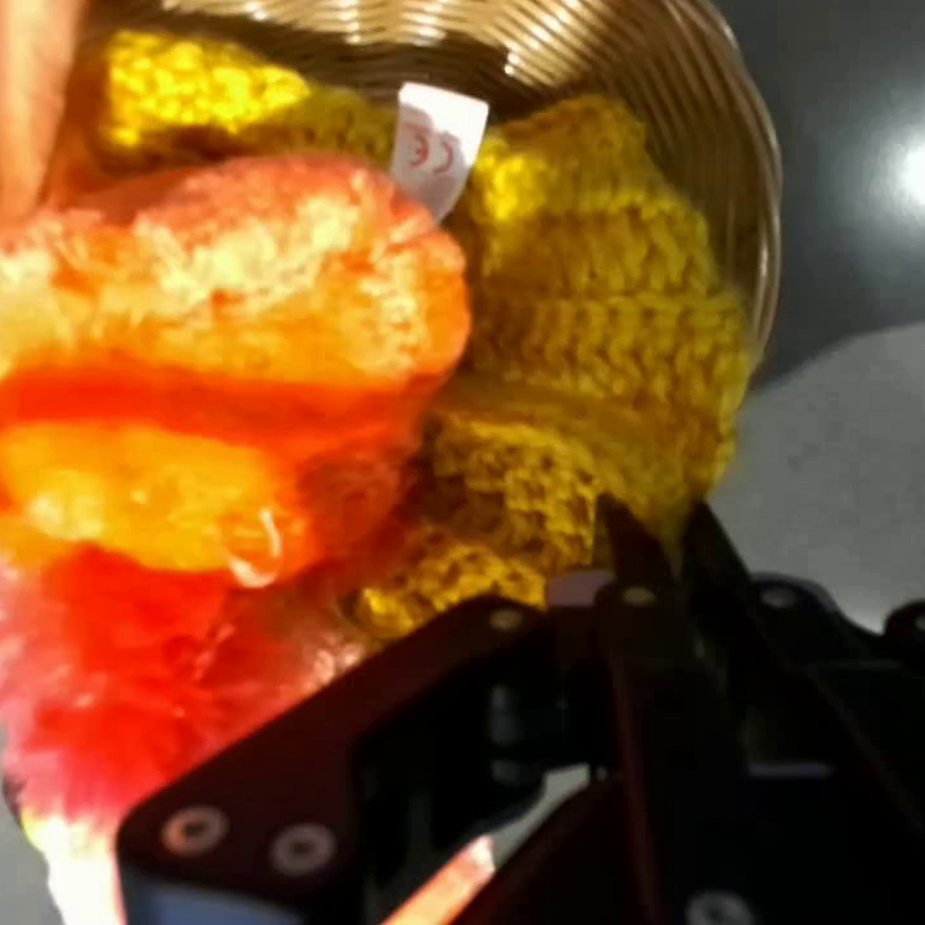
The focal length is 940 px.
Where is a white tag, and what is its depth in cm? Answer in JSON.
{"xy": [437, 143], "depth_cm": 18.9}
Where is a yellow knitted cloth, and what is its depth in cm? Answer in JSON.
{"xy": [605, 297], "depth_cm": 17.9}
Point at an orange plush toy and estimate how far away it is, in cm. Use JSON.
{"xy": [194, 283], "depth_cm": 16.4}
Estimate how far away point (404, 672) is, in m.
0.109
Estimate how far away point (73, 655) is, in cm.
15.1
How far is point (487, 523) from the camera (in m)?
0.170
